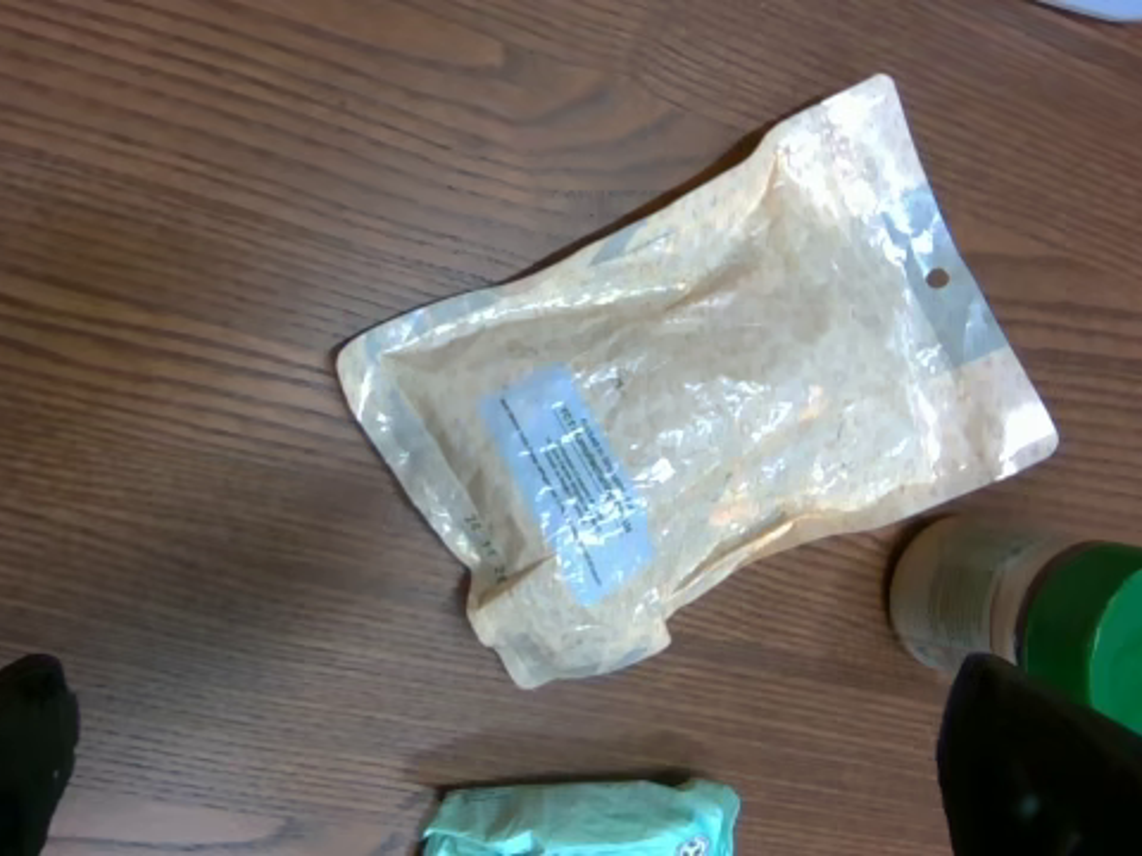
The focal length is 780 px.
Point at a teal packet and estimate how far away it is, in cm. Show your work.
Pixel: (591, 819)
Edges: (434, 817), (733, 817)
Span in the image = 733 - 434 = 299 px
Actual span ≈ 11.2 cm
Depth = focal length × actual span / span in the image = 780 × 11.2 / 299 = 29.2 cm
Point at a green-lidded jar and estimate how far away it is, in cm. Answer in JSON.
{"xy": [1093, 609], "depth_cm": 24.6}
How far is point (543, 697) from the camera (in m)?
0.290
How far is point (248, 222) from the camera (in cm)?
25.7
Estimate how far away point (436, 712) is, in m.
0.281
